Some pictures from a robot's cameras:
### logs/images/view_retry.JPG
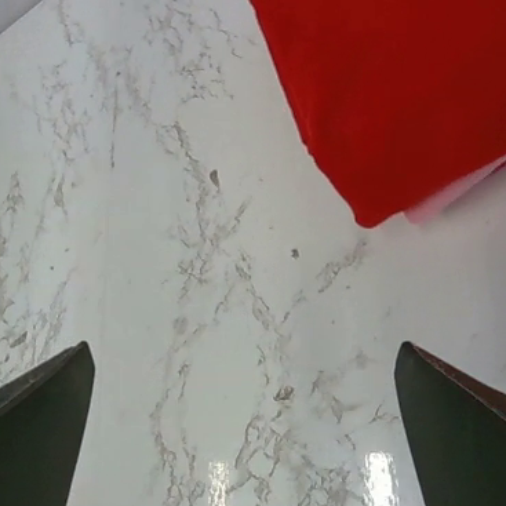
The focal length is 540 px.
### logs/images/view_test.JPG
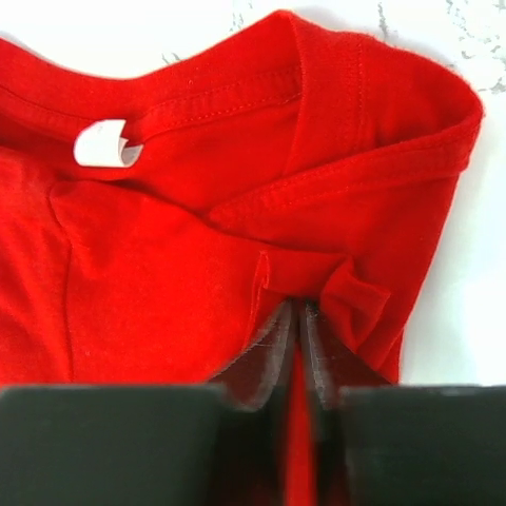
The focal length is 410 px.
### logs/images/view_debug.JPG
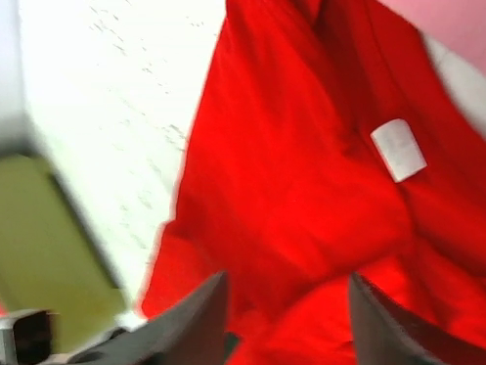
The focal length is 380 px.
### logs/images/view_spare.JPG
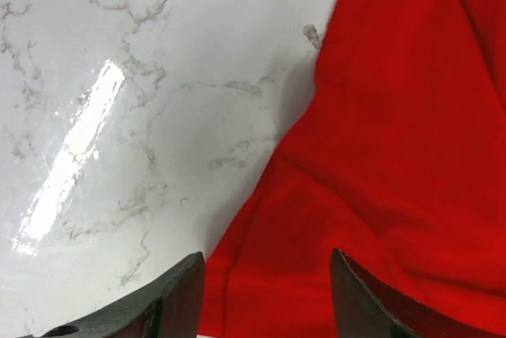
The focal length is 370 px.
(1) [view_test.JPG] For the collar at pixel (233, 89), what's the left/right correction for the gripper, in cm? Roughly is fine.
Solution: 2 left
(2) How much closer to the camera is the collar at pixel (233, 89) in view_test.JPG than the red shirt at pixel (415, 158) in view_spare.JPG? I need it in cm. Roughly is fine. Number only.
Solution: 5
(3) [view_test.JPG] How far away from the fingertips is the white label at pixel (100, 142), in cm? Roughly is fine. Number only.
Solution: 9
